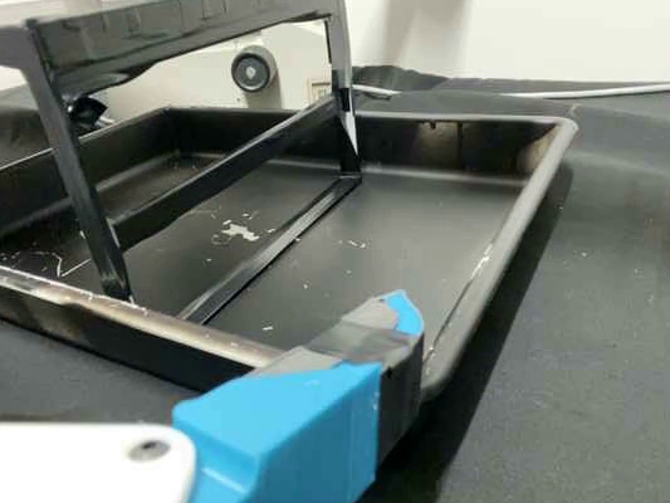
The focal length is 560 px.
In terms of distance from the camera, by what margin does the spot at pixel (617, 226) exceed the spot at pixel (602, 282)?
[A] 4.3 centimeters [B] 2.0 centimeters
[A]
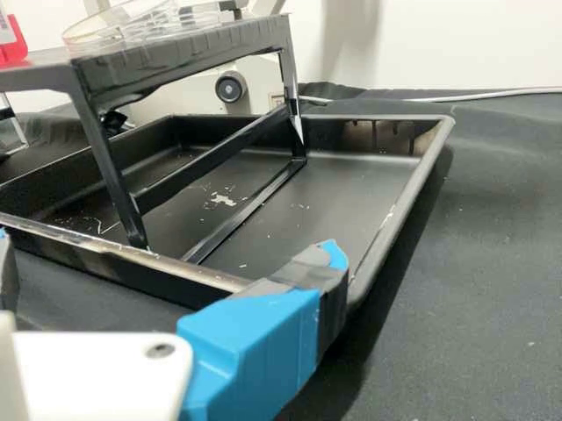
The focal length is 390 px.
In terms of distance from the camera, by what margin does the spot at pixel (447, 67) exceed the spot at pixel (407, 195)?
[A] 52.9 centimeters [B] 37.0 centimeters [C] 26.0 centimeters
[B]
